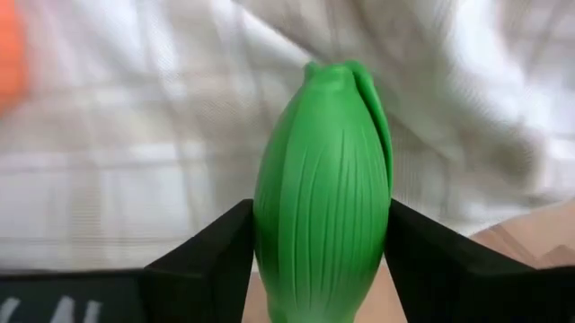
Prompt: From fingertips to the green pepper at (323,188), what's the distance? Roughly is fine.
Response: From the fingertips, the distance to the green pepper at (323,188) comes to 4 cm.

